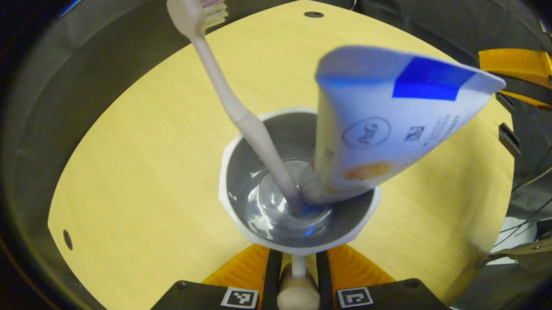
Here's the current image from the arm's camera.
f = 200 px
Guess how far the pale wooden desktop seen at (144, 175) is from the lens.
1) 24 centimetres
2) 44 centimetres
1
So how far is the spot at (219, 214) from the pale wooden desktop seen at (144, 175)?
1) 3 centimetres
2) 14 centimetres
3) 29 centimetres
4) 7 centimetres
2
Say how far the spot at (141, 141) is from the spot at (436, 215).
1) 167 centimetres
2) 24 centimetres
3) 88 centimetres
4) 46 centimetres
4
